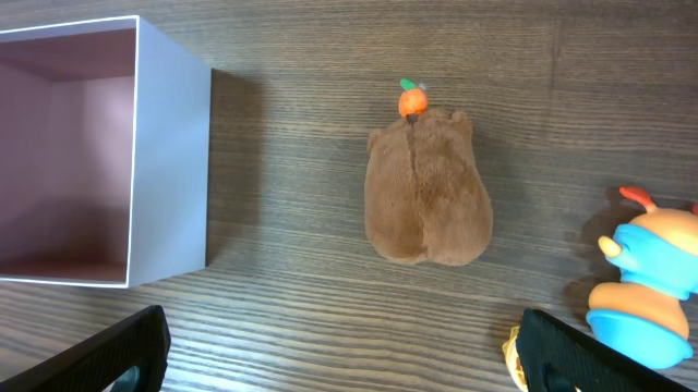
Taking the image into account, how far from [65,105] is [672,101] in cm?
54.7

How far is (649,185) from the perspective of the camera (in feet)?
0.855

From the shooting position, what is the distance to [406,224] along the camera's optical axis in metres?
0.212

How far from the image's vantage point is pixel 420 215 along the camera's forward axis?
0.207 meters

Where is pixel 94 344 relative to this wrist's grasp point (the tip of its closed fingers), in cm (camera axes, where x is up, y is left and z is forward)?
(0.5, 5.0, -2.5)

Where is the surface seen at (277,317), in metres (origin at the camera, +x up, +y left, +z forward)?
(-0.108, 0.060, 0.311)

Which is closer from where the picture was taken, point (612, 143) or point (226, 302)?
point (612, 143)

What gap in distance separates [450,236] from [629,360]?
5.66 inches

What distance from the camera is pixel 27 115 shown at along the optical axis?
0.343m

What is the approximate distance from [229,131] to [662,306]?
1.154 ft

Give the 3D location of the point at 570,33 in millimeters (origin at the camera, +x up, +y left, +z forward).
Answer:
(128, -178, 278)

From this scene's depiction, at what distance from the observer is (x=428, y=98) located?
0.972 ft

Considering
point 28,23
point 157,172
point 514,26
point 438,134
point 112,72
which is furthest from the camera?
point 28,23

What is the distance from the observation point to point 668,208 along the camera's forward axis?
0.236 meters

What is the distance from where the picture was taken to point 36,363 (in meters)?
0.357

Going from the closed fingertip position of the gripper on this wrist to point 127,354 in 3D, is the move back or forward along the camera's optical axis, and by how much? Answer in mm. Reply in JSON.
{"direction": "back", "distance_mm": 18}

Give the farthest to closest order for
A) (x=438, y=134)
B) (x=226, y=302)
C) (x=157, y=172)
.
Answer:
(x=226, y=302) > (x=157, y=172) > (x=438, y=134)

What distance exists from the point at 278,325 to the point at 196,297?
3.27 inches

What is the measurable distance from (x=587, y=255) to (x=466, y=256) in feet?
0.389

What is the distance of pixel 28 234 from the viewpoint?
0.341 meters

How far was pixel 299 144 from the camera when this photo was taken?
316 mm

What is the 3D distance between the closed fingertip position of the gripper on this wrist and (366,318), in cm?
21.3

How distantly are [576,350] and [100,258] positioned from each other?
0.403 m

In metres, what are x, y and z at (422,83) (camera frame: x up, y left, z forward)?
(0.094, -0.065, 0.298)

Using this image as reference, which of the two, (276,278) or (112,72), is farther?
(112,72)

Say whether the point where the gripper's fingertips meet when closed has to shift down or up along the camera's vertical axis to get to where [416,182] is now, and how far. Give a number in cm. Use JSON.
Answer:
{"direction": "up", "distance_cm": 4.2}

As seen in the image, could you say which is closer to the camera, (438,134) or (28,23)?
(438,134)
